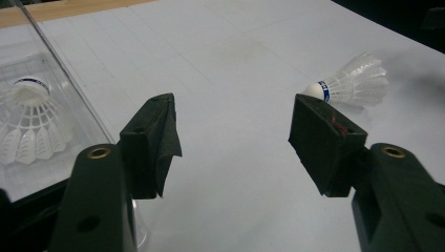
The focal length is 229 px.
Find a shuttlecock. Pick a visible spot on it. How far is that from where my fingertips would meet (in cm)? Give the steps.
Where the fingertips would meet: pixel (232, 116), depth ~ 10.8 cm
Shuttlecock: pixel (350, 80), depth ~ 25.2 cm
Ahead = object depth - fingertip depth = 25.2 - 10.8 = 14.4 cm
Right of the fingertips ~ 13.8 cm
Down from the fingertips ~ -4.6 cm
Total distance = sqrt(ahead**2 + right**2 + down**2) = sqrt(14.4**2 + 13.8**2 + (-4.6)**2) = 20.5 cm
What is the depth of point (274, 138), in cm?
23.3
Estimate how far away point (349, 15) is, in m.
0.471
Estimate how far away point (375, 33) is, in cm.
43.0
